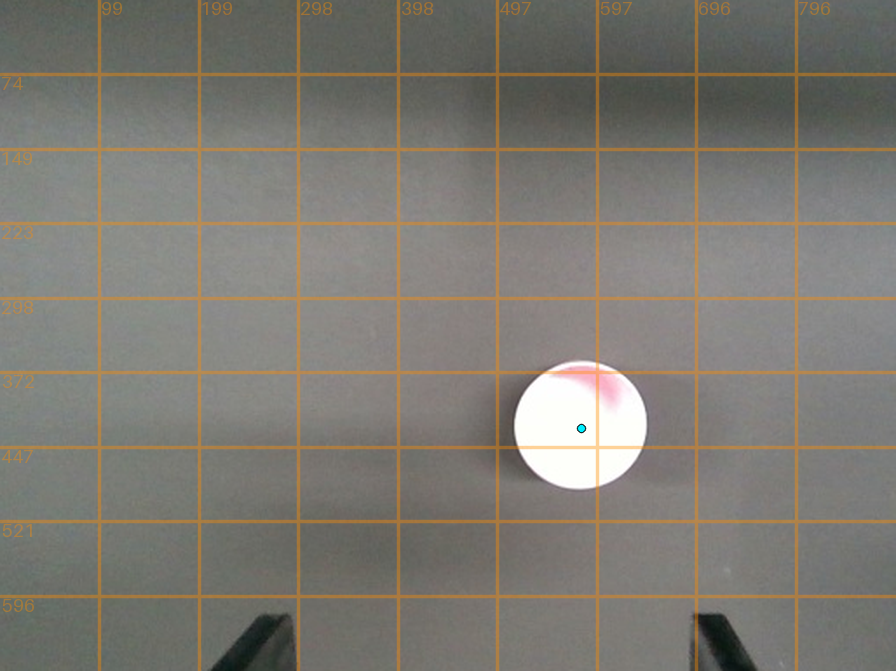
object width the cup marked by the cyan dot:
4 inches
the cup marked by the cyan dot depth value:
19 inches
